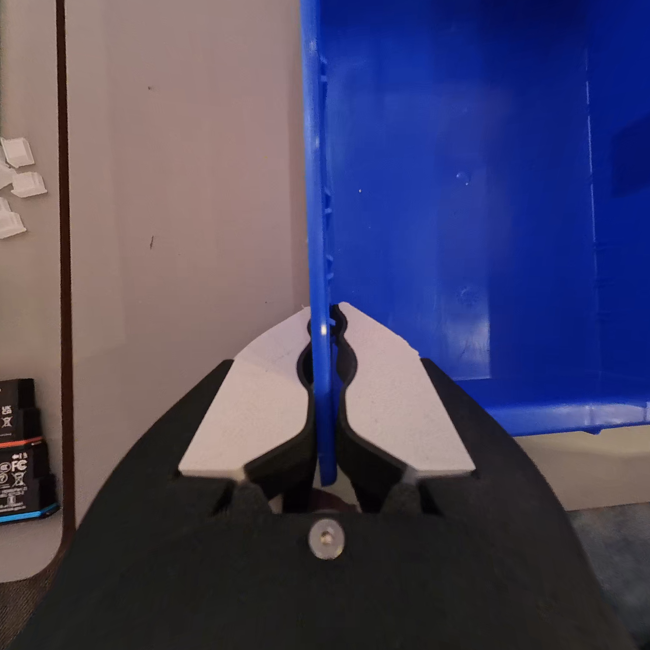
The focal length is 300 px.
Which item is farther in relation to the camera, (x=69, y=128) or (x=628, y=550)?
(x=628, y=550)

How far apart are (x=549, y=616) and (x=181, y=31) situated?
29.6cm

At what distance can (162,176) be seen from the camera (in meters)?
0.186

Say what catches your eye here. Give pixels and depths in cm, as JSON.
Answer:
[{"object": "worktop", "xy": [185, 170], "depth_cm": 18.7}, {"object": "blue bin", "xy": [473, 208], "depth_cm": 19.3}]

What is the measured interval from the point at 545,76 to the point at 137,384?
0.324 metres

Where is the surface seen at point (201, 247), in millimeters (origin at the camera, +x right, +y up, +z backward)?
(-76, 47, -185)

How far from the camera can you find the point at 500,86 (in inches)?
7.70

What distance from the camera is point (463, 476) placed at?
6.1cm

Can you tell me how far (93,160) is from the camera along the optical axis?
18.2 cm

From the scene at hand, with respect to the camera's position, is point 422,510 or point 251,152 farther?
point 251,152

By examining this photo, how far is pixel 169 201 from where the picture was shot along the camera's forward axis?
7.29 inches

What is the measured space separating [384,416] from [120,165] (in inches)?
8.37

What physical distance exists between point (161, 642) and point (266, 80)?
0.252m

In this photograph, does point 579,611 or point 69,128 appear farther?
point 69,128

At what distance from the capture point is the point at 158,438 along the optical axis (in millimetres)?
69

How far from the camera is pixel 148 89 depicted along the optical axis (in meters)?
0.188

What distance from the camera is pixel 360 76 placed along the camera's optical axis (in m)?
0.188

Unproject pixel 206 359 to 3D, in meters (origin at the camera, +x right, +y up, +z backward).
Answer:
(-0.072, -0.022, -0.180)
